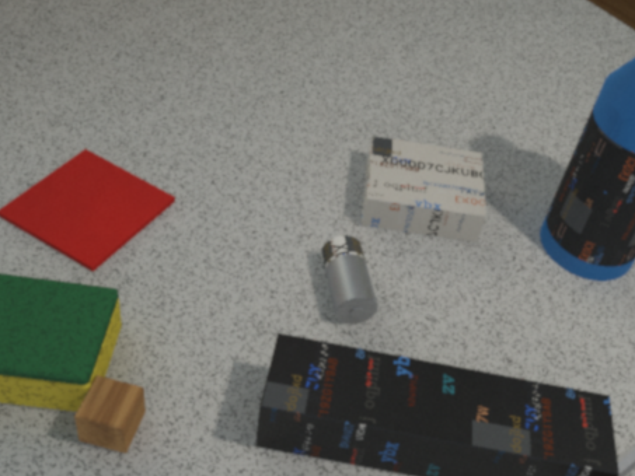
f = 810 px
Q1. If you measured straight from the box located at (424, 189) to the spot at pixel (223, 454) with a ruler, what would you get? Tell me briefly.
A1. I'd say 221 mm.

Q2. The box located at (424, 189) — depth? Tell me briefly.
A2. 540 mm or so.

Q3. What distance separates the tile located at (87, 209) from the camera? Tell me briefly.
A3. Roughly 526 mm from the viewpoint.

